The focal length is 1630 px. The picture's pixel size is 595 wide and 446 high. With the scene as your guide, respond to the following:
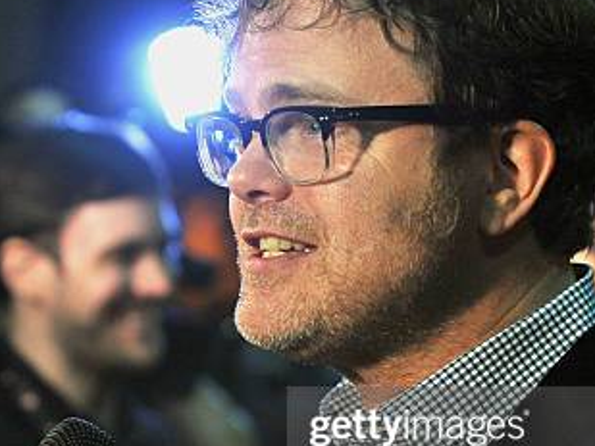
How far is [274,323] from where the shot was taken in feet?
6.28

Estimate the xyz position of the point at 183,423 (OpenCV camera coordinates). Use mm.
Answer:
(-367, 652, 5239)

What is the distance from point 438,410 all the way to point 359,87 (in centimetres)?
39

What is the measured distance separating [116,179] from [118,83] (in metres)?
3.23

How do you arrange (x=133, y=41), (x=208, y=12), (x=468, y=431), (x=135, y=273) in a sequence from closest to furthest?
(x=468, y=431), (x=208, y=12), (x=135, y=273), (x=133, y=41)

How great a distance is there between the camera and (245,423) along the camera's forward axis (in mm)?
5525

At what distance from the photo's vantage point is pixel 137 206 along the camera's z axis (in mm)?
4254

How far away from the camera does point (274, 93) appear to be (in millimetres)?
1967

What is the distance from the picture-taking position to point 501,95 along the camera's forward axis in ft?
6.49

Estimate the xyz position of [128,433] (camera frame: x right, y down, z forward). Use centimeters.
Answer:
(-44, 55, 420)

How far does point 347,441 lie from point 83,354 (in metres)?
2.24

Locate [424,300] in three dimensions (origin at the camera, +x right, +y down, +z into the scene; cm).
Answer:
(15, 9, 193)

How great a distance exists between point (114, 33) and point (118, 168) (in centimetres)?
335

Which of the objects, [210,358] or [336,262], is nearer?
[336,262]

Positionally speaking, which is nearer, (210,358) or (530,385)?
(530,385)

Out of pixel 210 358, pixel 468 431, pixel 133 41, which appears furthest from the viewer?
pixel 133 41

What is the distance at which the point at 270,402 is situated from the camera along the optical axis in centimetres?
601

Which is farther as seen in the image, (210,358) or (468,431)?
(210,358)

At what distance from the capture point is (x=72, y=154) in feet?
13.8

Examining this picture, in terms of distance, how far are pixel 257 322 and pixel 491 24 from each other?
45cm

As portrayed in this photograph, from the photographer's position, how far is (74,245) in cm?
421

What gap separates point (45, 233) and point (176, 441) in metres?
0.99

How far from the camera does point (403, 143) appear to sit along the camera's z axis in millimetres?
1942
